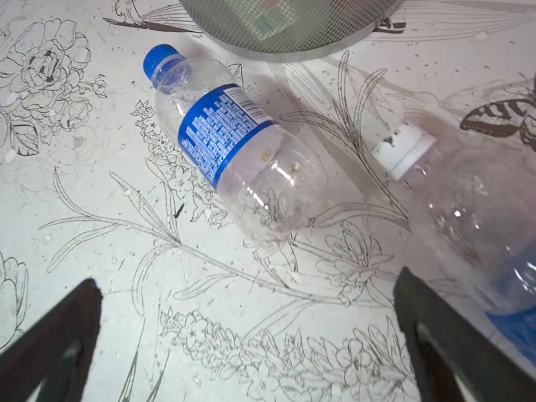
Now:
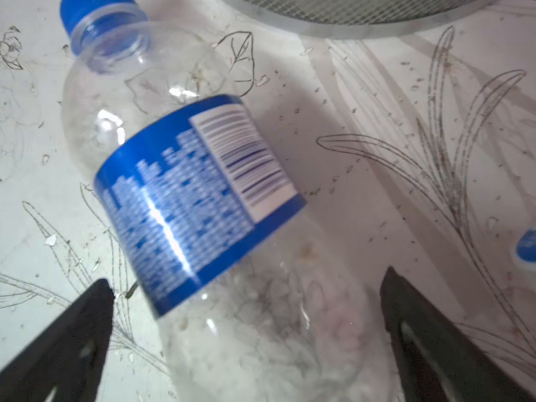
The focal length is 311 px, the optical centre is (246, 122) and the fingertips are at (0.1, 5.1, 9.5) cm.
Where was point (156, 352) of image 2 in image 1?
[194, 246]
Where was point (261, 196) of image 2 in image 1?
[259, 116]
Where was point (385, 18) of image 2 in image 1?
[306, 47]
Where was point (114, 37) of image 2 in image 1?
[172, 71]
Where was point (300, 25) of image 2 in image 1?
[267, 56]
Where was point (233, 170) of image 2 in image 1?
[245, 107]
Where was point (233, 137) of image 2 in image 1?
[242, 98]
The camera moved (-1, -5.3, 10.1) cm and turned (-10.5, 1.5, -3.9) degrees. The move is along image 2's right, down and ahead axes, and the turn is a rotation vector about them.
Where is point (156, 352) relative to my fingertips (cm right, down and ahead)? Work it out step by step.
Same point in image 1: (194, 246)
Lens distortion: small
Corrected for the turn = (194, 246) rotated by (10.5, -1.5, 3.9) degrees = (182, 180)
Parallax in y = 180 - 352 = -172 px
Pixels from centre = 180 - 122 = 58 px
Depth = (focal length × move down - pixels from centre × move ahead) / parallax = (311 × (-5.3) - 58 × 10.1) / (-172) = (-1648.3 - 585.8) / (-172) = -2234.1 / (-172) = 13.0 cm
Right of the camera ≈ -3.8 cm
Down from the camera ≈ 9.0 cm
Offset = (right, down, depth) - fingertips = (-3.8, 9.0, 13.0) - (0.1, 5.1, 9.5) = (-3.9, 3.9, 3.5) cm
Would closing now pinch that exact spot? no
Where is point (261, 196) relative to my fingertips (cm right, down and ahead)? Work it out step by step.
Same point in image 1: (259, 116)
Lens distortion: small
Corrected for the turn = (259, 116) rotated by (10.5, -1.5, 3.9) degrees = (253, 59)
Parallax in y = 59 - 196 = -137 px
Pixels from centre = 59 - 122 = -63 px
Depth = (focal length × move down - pixels from centre × move ahead) / parallax = (311 × (-5.3) - (-63) × 10.1) / (-137) = (-1648.3 - (-636.3)) / (-137) = -1012 / (-137) = 7.4 cm
Right of the camera ≈ 0.3 cm
Down from the camera ≈ 1.6 cm
Offset = (right, down, depth) - fingertips = (0.3, 1.6, 7.4) - (0.1, 5.1, 9.5) = (0.2, -3.5, -2.1) cm
Would closing now pinch that exact spot? no
